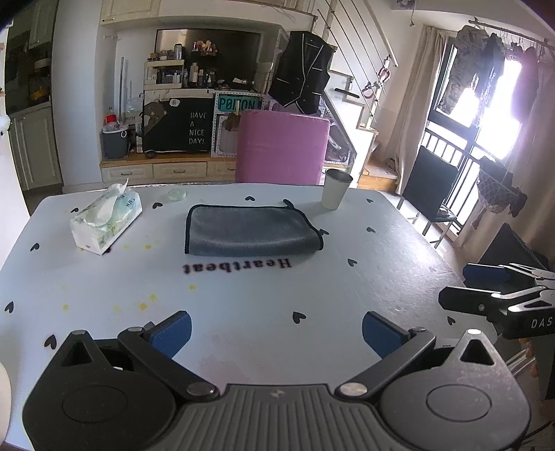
> Do you think pixel x=216, y=171 or the table seen at x=382, y=278 is closer to the camera?
the table seen at x=382, y=278
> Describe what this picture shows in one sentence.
A white table with dark spots holds a folded dark cloth, a soft plastic packet and a metal cup, with black gripper parts in the foreground and a room with chairs, shelves and hanging laundry behind.
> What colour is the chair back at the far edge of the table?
Pinkish purple
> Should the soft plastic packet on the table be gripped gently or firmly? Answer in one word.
Gently
